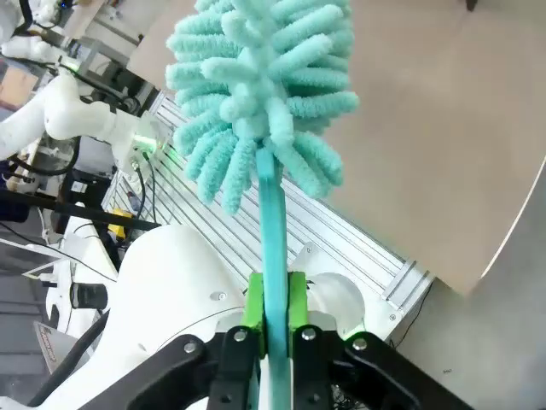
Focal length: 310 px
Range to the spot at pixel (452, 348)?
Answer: Around 37.3 inches.
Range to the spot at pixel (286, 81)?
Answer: Around 4.0 inches.
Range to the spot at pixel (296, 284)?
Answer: Around 5.0 inches.
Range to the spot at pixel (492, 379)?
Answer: Around 32.8 inches.
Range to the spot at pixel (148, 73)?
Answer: Around 30.6 inches.
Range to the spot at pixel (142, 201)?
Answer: Around 36.0 inches.
